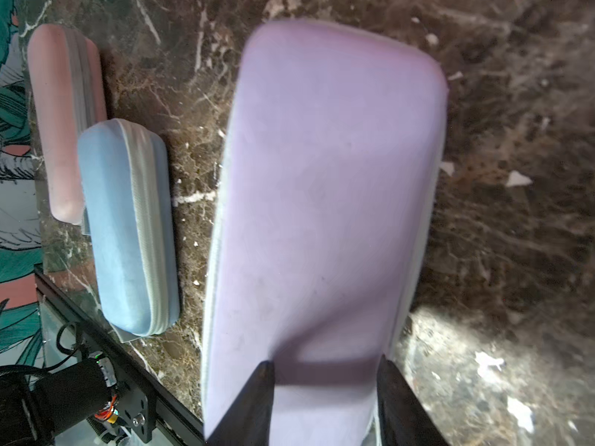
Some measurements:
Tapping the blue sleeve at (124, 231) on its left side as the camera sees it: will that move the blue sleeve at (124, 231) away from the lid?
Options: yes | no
no

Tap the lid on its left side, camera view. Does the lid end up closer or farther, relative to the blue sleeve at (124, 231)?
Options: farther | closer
farther

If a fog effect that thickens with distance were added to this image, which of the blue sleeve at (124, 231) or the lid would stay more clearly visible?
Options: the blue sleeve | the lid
the lid

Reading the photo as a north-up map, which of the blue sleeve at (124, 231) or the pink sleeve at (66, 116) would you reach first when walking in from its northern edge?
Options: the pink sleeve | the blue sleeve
the pink sleeve

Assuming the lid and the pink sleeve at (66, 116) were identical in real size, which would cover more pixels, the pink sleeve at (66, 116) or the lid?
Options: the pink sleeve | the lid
the lid

